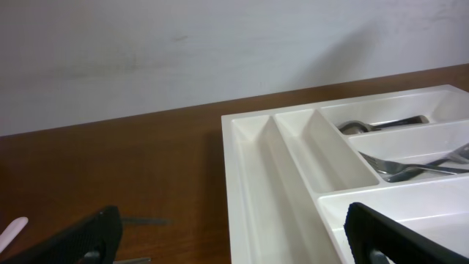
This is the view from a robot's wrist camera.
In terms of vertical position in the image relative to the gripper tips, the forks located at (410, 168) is further up.
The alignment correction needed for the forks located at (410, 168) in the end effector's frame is 9.7 in right and 4.7 in down.
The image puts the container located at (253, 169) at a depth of 14.8 in.
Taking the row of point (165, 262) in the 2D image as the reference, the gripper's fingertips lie above it.
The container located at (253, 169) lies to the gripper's right.
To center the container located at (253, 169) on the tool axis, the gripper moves 1.1 in right and 5.7 in down.
